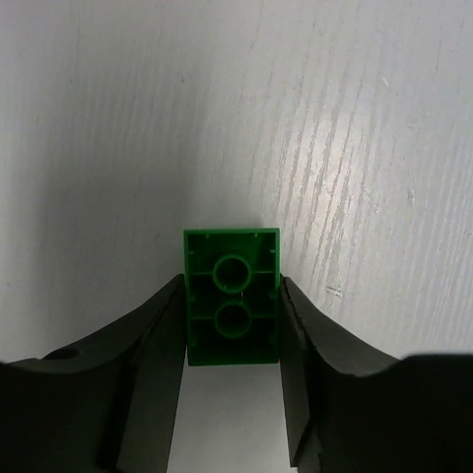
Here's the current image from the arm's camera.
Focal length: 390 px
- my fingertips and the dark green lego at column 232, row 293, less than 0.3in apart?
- no
